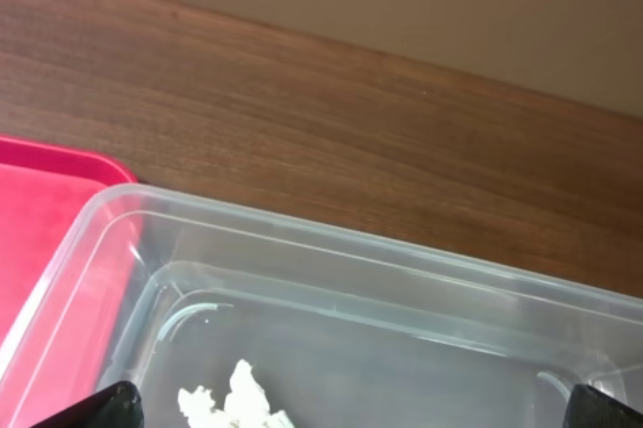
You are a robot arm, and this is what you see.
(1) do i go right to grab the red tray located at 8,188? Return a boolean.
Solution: false
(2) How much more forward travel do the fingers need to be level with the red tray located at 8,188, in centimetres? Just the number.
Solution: 19.7
